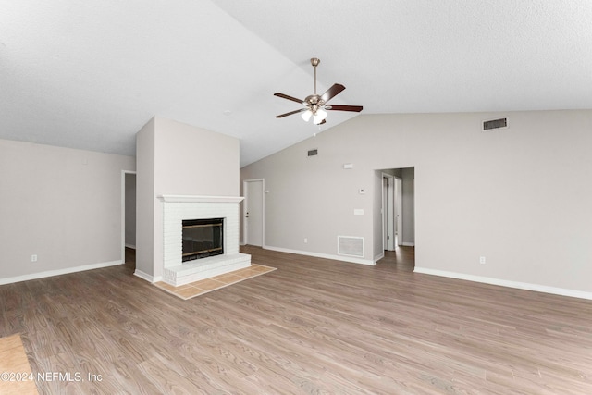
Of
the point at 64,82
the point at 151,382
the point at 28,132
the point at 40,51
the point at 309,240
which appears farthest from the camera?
the point at 309,240

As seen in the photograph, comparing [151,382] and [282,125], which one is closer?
[151,382]

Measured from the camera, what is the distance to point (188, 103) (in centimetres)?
404

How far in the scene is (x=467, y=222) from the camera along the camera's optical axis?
441 centimetres

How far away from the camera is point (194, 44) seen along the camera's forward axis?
2902 millimetres

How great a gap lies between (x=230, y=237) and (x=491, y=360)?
14.9 feet

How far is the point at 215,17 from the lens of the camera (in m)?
2.61

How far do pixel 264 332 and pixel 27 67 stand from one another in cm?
382

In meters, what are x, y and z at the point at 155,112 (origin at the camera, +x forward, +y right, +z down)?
(4.14, -2.30, -1.39)

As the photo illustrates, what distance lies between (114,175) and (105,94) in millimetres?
2675

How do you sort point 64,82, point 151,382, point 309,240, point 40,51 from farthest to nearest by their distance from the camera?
point 309,240 > point 64,82 > point 40,51 > point 151,382

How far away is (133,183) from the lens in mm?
7434

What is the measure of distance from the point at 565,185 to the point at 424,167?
1918 mm

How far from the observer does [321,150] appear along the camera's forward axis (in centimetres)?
623

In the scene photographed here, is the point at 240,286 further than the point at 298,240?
No

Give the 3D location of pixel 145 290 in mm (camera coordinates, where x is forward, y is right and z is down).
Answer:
(3826, -2277, 1415)

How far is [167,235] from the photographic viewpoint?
4.37m

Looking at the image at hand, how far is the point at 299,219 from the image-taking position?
6594mm

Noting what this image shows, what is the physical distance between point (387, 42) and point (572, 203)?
3624mm

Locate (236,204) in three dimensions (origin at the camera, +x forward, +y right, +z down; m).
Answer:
(5.57, -1.32, 0.16)

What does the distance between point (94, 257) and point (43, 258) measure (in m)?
0.77

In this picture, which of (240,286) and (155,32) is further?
(240,286)

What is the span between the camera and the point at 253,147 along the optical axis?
6.45 metres
